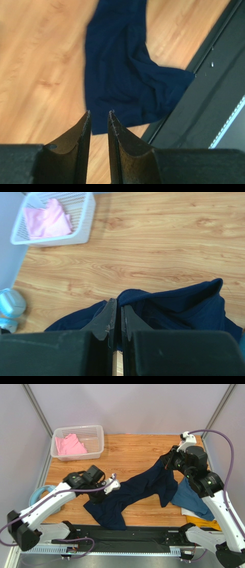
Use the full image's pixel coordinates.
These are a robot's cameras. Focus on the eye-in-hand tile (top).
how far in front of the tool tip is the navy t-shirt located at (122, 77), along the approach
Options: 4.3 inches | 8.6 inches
8.6 inches
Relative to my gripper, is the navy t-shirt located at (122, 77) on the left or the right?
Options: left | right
right
